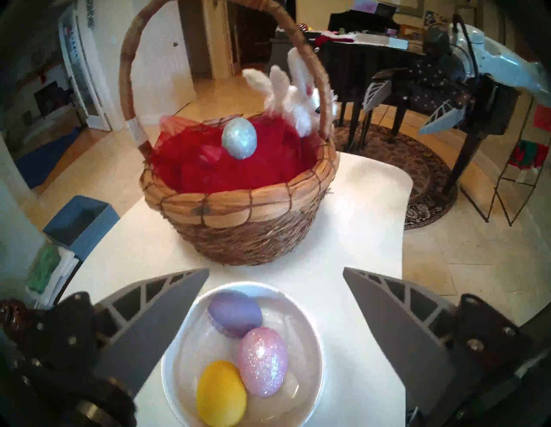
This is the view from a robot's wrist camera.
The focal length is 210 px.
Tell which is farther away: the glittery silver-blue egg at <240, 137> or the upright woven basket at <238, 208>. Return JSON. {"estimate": "glittery silver-blue egg"}
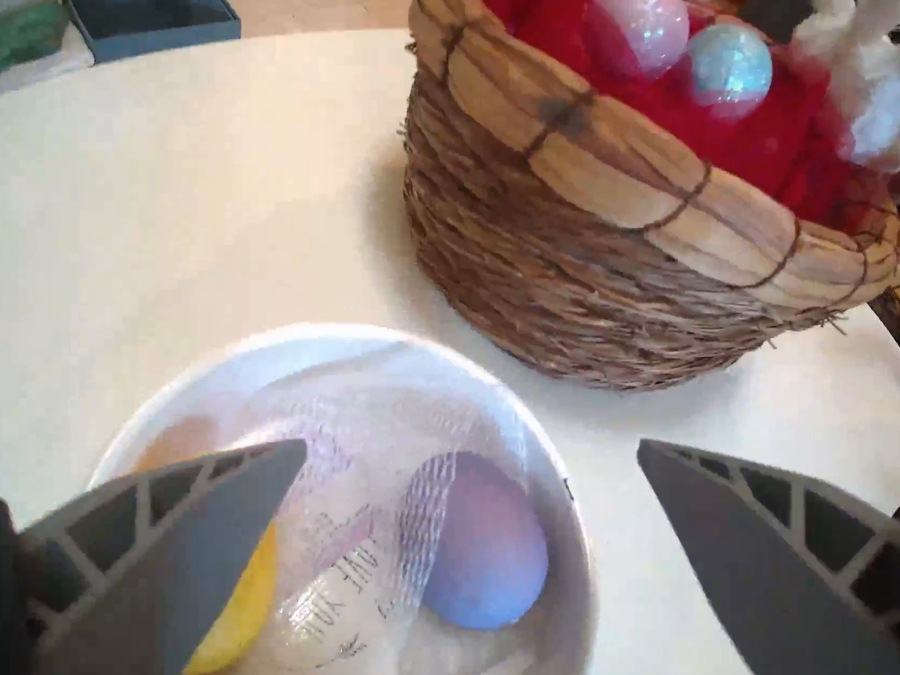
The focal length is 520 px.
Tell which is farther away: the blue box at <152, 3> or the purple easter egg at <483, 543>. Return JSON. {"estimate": "blue box"}
